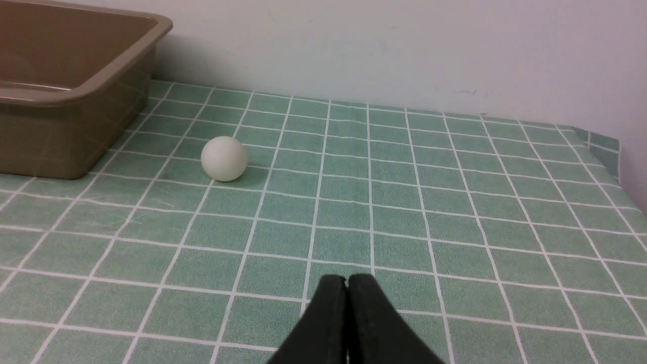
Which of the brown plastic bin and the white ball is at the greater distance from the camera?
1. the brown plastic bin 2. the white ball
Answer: 1
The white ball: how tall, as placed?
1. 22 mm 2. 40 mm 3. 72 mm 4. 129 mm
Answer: 2
